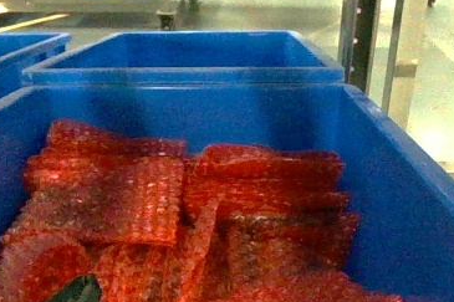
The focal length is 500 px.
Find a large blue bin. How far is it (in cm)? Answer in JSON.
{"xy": [133, 57], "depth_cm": 94.9}
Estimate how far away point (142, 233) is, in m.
0.375
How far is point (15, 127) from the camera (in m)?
0.452
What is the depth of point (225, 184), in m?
0.445
